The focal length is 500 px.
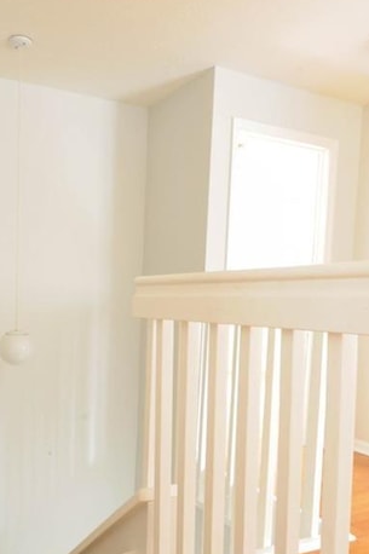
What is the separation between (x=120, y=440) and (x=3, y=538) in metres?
0.98

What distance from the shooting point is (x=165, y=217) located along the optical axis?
3.20 m

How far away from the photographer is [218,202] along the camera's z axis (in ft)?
9.24

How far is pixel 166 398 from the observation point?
1565 millimetres

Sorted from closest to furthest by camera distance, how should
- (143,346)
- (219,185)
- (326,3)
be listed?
(326,3), (219,185), (143,346)

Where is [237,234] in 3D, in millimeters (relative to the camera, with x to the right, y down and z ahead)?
(284, -222, 3044)

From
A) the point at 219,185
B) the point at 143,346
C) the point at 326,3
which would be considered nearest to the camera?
the point at 326,3

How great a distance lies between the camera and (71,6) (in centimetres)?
230

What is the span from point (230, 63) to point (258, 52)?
17cm

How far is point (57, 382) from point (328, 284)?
2.40m

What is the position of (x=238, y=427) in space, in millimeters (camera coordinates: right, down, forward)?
(130, 376, 1232)

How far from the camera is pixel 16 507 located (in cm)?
289

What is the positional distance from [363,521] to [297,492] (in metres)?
1.70

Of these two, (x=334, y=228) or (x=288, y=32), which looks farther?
(x=334, y=228)

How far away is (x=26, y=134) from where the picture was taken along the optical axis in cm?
306

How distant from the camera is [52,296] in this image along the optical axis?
3.10m

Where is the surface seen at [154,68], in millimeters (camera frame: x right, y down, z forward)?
(-188, -1094, 2916)

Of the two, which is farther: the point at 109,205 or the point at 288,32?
the point at 109,205

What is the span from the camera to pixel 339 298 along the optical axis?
3.33 feet

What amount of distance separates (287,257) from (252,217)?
32 centimetres

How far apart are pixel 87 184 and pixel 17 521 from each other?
7.20 feet

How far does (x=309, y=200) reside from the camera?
3193 millimetres
